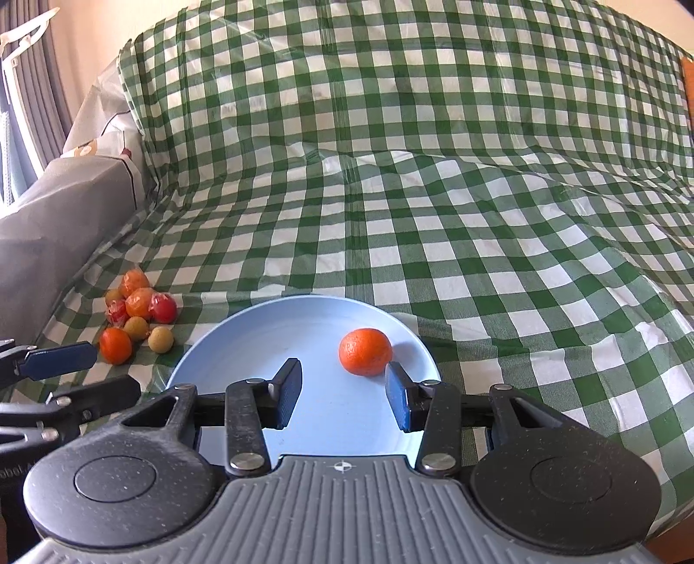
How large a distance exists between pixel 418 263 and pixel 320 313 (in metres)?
0.129

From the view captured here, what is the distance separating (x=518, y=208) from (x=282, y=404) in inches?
16.88

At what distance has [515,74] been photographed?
18.57 inches

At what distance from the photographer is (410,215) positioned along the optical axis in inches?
16.44

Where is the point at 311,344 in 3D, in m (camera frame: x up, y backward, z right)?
(-0.045, -0.271, -0.027)

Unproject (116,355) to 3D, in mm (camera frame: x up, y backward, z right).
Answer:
(-65, -262, -227)

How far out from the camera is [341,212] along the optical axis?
1.446 feet

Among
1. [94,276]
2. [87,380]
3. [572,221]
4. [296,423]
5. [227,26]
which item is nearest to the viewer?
[296,423]

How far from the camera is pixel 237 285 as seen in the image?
0.355m

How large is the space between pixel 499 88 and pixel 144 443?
0.701 meters

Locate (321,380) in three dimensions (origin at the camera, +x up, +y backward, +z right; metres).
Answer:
(-0.070, -0.246, -0.017)

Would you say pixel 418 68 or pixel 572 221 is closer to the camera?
pixel 572 221

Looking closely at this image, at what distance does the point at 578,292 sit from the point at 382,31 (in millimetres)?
551

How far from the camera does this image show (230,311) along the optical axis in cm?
31.7

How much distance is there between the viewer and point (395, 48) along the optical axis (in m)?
0.480

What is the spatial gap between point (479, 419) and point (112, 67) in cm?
89.4

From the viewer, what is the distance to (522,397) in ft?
0.263

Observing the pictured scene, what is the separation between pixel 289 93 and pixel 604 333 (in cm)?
61.5

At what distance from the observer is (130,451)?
5.0 centimetres

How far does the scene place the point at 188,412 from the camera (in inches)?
2.89

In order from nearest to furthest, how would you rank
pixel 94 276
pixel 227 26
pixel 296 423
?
1. pixel 296 423
2. pixel 94 276
3. pixel 227 26

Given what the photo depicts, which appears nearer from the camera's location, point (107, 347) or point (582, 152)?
point (107, 347)

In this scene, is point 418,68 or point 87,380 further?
point 418,68
